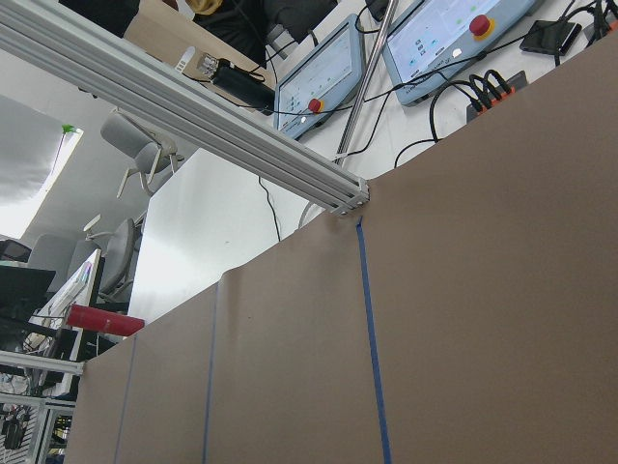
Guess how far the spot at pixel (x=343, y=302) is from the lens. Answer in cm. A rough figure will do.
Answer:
63 cm.
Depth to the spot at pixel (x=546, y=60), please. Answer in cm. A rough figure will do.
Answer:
62 cm.
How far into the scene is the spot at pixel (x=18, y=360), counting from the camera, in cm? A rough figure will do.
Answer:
129 cm.
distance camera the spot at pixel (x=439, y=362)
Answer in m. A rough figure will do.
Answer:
0.48 m.
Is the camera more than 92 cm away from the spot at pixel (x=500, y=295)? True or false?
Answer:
False.
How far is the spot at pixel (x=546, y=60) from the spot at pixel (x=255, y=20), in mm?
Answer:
1130 mm.
